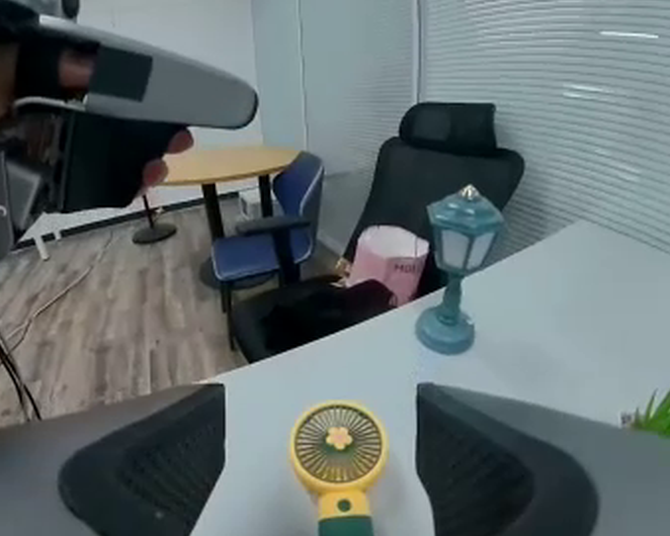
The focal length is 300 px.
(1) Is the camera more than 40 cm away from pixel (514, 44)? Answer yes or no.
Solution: Yes.
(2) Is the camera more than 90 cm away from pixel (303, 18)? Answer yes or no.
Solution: Yes.
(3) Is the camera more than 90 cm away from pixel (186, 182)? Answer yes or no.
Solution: Yes.
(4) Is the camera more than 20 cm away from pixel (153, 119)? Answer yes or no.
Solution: No.
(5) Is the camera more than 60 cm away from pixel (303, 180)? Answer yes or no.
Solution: Yes.
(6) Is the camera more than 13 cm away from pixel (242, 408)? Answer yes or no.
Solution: Yes.
